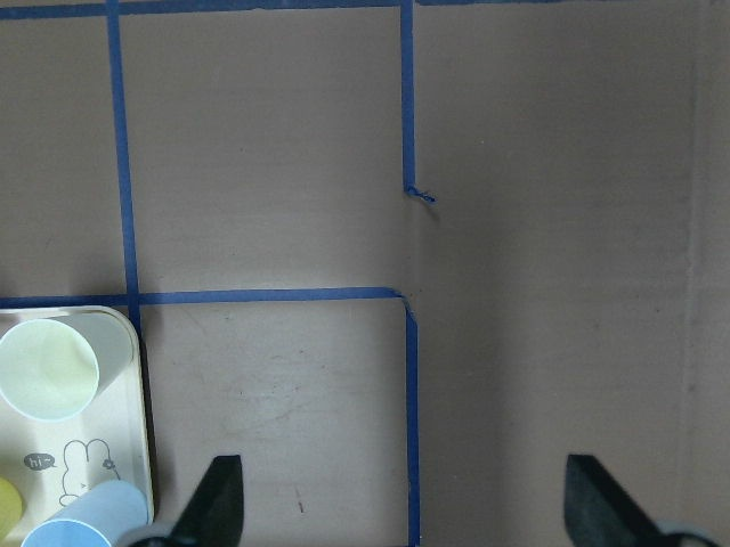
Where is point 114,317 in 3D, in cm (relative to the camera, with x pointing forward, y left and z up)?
(45.1, 21.6, -3.6)

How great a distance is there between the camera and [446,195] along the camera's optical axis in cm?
44.7

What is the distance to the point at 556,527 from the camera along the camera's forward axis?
1.575ft

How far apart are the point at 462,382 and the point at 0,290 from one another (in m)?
0.413

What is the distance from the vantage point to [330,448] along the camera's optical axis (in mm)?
473

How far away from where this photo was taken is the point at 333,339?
462 millimetres

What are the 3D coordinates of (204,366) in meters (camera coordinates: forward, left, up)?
(0.466, 0.144, -0.080)

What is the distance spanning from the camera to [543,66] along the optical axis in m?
0.435

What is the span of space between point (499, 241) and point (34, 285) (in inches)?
15.91

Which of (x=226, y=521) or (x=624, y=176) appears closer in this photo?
(x=226, y=521)

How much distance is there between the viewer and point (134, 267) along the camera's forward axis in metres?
0.457

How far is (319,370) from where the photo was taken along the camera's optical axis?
0.465 metres

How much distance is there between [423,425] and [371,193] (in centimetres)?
21.0

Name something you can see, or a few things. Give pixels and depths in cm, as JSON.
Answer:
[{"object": "small rabbit drawing", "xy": [86, 462], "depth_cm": 47.8}]

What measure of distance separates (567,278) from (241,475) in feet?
1.233

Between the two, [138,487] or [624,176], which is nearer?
[624,176]

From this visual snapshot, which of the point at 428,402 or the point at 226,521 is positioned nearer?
the point at 226,521

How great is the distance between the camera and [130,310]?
46.2 centimetres
